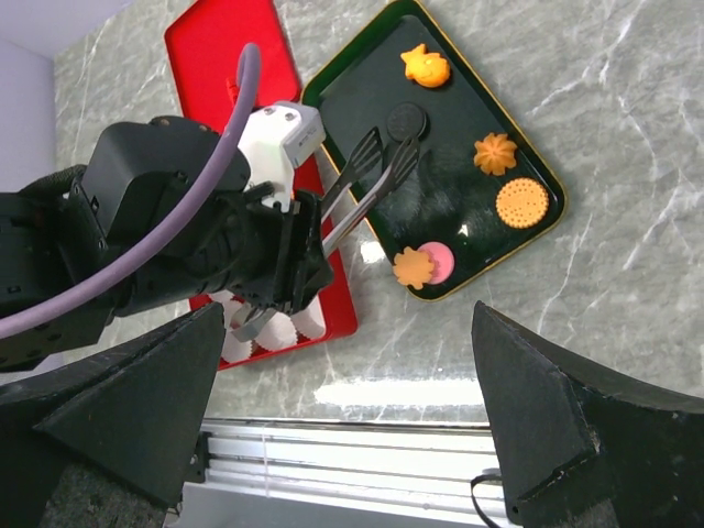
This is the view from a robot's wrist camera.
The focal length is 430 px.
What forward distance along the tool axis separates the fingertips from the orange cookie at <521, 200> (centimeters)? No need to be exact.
23
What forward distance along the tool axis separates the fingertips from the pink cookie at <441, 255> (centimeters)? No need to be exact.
22
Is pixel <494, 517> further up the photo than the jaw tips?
no
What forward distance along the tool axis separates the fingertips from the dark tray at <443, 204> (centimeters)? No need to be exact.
26
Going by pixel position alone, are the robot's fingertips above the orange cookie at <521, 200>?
no
